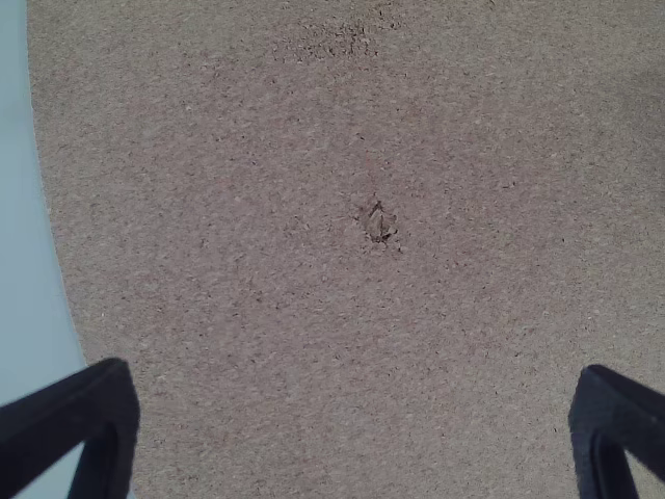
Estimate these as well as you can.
**Point (88, 187) or point (609, 394): which one is farther away from the camera?**
point (88, 187)

**Length of the straight line joining point (409, 92) and point (88, 187) (inches)? Round it. Don't use digits.**
five inches

**I need the actual distance from point (312, 355) to point (525, 300), not the on-screen one. Use inches. Round it. Don't use digits.**
three inches

